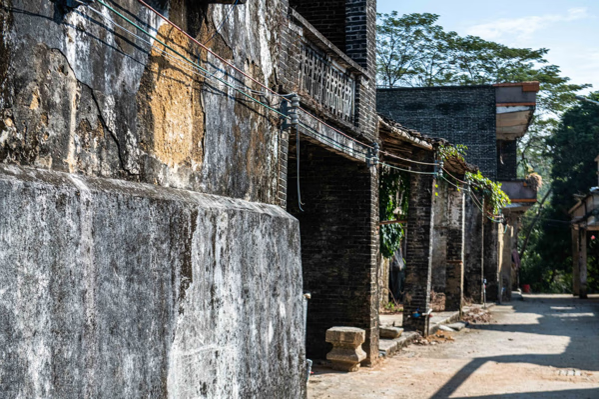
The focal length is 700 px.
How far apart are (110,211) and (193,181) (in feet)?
3.90

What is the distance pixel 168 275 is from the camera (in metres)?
4.14

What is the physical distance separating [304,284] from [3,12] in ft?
25.1

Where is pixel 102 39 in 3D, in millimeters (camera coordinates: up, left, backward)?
(873, 1078, -3803)

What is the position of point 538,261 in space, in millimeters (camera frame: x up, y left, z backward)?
(-3434, -13265, -38594)

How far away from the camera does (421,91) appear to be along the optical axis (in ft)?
84.5

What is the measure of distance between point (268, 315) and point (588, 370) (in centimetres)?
675

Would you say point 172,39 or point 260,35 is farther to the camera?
point 260,35

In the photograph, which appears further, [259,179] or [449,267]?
[449,267]

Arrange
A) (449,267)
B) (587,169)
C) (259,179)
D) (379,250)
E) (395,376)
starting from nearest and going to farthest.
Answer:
(259,179)
(395,376)
(379,250)
(449,267)
(587,169)

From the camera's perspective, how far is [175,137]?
14.9ft

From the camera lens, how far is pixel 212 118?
16.7 feet

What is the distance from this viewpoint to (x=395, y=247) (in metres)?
14.6

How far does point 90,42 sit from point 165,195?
1.02 meters

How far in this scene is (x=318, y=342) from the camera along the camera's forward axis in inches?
402

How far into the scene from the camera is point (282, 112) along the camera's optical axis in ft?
21.6

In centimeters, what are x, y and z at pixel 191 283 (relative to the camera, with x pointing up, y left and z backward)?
(-53, 69, -443)

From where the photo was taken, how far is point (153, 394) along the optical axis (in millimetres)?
3939

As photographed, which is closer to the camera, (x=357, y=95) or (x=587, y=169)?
(x=357, y=95)

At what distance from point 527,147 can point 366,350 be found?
30.7m

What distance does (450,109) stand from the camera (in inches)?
1009

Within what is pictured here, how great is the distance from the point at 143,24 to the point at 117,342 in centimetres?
191

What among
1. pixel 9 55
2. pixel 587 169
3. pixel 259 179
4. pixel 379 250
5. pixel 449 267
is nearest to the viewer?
pixel 9 55
